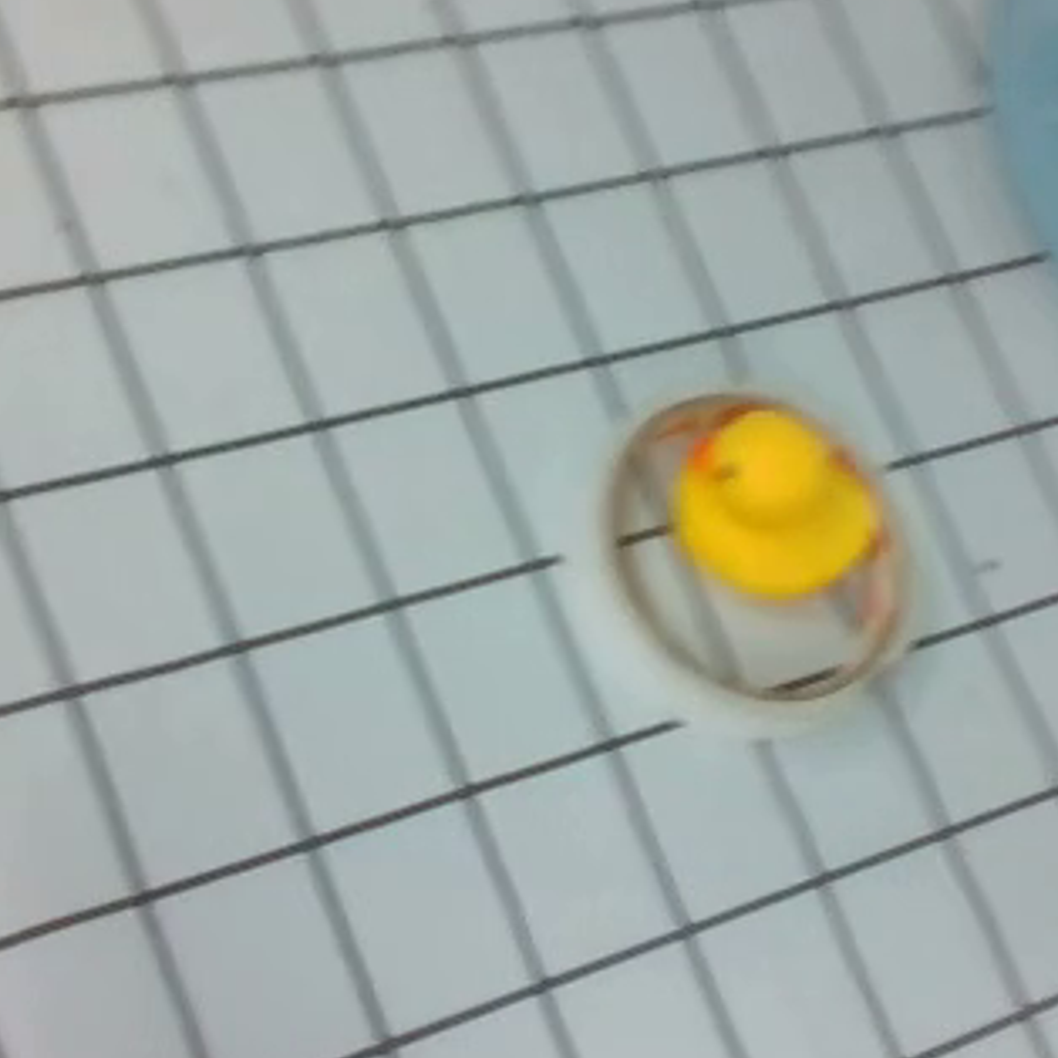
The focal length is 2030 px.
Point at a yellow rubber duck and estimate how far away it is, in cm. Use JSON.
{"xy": [773, 510], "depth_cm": 48.2}
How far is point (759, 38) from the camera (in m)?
0.566
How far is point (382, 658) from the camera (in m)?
0.468
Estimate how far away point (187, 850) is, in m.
0.439
